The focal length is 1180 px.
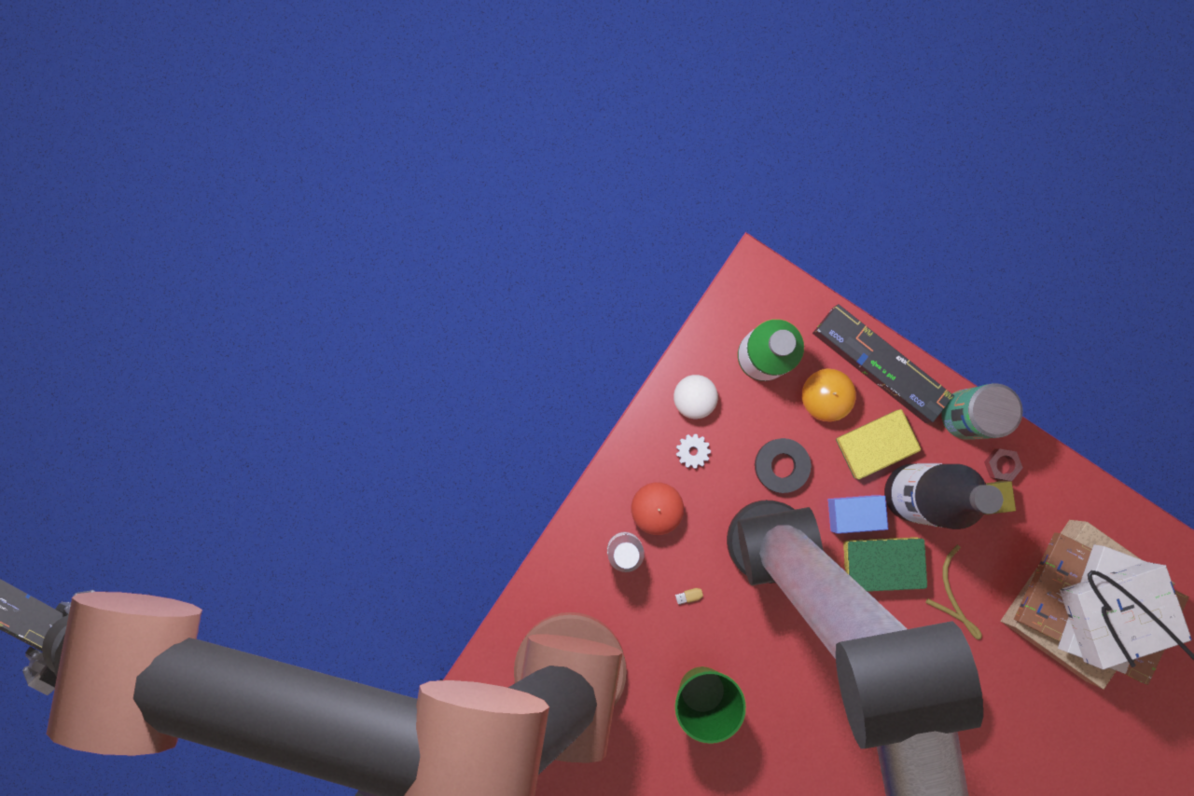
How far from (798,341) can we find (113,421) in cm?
139.9

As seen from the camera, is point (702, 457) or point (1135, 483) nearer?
point (702, 457)

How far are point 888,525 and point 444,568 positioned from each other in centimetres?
94.5

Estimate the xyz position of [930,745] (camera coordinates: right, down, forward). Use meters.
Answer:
(0.245, 0.255, 0.869)

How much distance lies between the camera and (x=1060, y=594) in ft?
4.807

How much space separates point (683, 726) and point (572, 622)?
0.193m

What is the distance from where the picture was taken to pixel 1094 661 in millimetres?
1393

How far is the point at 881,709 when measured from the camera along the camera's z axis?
0.853m

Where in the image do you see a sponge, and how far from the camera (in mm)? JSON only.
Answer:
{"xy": [878, 444], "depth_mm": 1530}

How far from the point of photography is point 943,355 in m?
2.225

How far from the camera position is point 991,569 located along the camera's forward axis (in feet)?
5.071

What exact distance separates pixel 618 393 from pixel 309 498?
24.04 inches

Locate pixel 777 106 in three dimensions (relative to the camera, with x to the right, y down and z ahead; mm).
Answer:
(343, -554, 2252)

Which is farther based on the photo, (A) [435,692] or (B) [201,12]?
(B) [201,12]

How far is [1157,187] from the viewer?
224.2cm

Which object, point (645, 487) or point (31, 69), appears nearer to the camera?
point (645, 487)

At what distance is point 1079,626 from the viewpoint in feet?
4.610

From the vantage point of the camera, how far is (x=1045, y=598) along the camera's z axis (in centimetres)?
146.5
